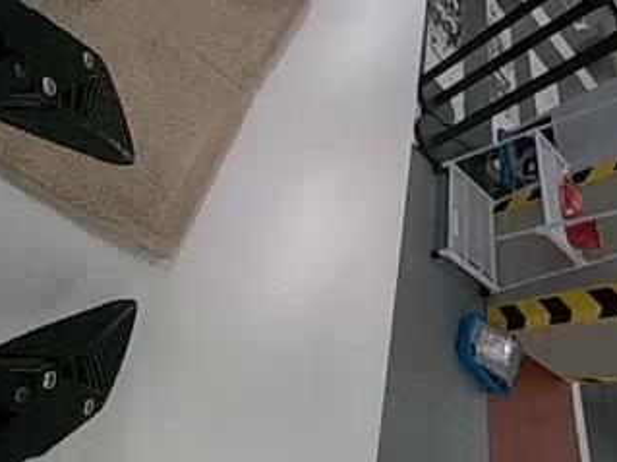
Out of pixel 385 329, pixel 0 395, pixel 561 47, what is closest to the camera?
pixel 0 395

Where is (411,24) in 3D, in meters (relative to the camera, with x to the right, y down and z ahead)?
(0.133, -0.271, 0.553)

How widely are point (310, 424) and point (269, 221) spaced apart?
135 mm

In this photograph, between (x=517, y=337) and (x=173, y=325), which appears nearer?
(x=173, y=325)

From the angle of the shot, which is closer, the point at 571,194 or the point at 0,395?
the point at 0,395

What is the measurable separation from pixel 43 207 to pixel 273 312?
0.145 metres

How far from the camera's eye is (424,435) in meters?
1.514

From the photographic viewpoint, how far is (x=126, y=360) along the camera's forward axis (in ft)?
0.675

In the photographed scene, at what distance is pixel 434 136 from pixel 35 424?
2289mm

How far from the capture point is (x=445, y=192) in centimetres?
214.0

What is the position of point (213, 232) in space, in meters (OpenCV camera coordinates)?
(-0.060, 0.001, 0.262)

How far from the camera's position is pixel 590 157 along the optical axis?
6.733ft

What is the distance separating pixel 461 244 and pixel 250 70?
1.806 meters

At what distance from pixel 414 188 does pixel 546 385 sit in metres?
1.261

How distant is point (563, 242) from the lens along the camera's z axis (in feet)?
5.386

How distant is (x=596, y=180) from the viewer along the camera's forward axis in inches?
77.65

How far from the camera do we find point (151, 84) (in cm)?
26.3

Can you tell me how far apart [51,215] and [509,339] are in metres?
1.942

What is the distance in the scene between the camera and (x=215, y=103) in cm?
29.1

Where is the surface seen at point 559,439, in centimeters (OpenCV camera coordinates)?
(124.3, 103.6, 213.4)

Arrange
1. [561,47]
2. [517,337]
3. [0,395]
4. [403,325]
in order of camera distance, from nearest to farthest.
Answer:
[0,395], [403,325], [517,337], [561,47]

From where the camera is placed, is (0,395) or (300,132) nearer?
(0,395)

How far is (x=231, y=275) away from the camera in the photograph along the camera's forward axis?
26.0 cm
